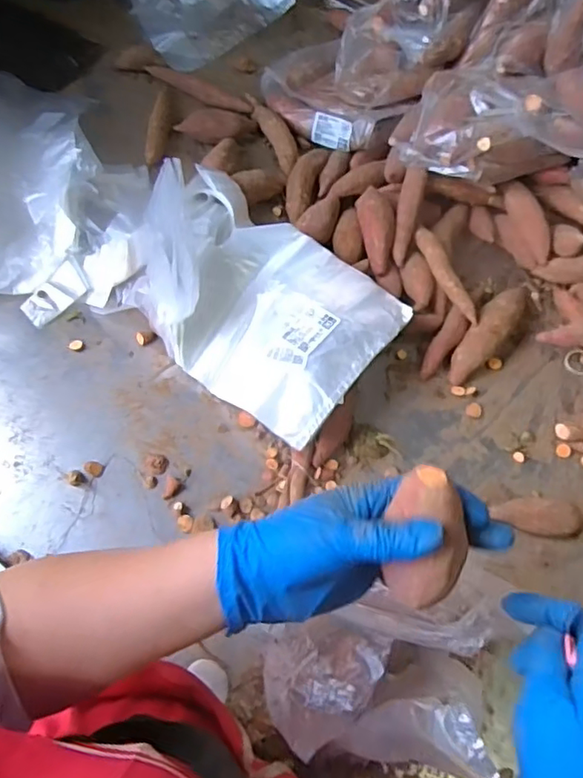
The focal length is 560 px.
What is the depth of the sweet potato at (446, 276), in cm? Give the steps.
Edge pixels: (420, 227), (472, 325)
Physical span ≈ 13.1 cm
Apparent span = sqrt((472 - 420)^2 + (325 - 227)^2) = 111 px
Distance = focal length * physical span / apparent span = 560 * 13.1 / 111 = 66.1 cm
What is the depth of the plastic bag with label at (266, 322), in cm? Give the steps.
Edge pixels: (158, 172), (392, 341)
Physical span ≈ 32.3 cm
Apparent span = sqrt((392 - 158)^2 + (341 - 172)^2) = 289 px
Distance = focal length * physical span / apparent span = 560 * 32.3 / 289 = 62.6 cm
